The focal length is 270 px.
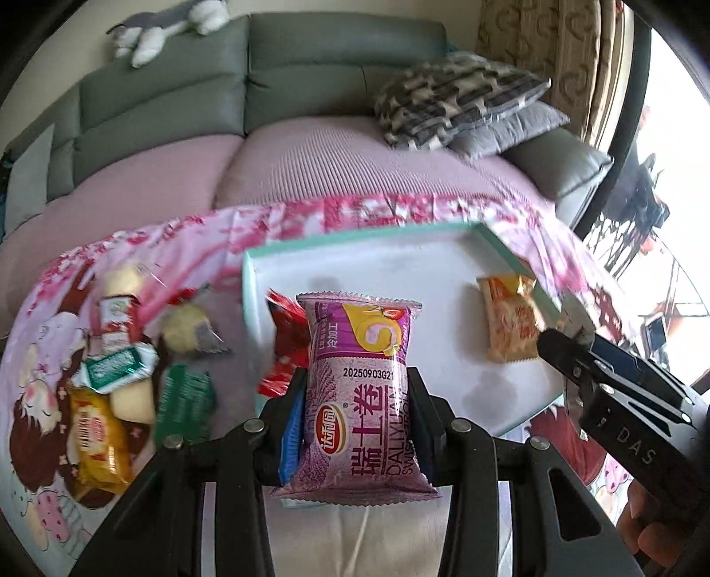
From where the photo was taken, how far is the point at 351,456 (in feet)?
0.274

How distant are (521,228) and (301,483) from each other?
463 millimetres

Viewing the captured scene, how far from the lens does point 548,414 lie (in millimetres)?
186

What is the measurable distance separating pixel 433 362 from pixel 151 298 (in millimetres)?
300

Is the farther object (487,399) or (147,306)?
(147,306)

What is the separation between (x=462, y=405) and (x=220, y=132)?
980 mm

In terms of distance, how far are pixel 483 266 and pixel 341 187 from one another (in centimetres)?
25.0

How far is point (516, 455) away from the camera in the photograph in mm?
66

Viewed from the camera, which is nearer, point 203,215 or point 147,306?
point 147,306

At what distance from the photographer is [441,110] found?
1.468 feet

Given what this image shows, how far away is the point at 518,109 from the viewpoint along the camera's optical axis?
403 millimetres

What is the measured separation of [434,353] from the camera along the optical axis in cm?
22.6

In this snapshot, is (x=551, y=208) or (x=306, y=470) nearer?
(x=306, y=470)

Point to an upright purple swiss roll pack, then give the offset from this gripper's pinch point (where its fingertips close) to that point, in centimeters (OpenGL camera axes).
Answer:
[361,390], offset (0.3, 0.4, 3.5)

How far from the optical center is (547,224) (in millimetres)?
401

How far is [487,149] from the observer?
1.696 ft

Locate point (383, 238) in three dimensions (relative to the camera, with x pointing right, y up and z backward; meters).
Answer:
(0.033, 0.075, -0.297)

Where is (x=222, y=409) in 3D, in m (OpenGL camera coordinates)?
(-0.102, -0.080, -0.185)
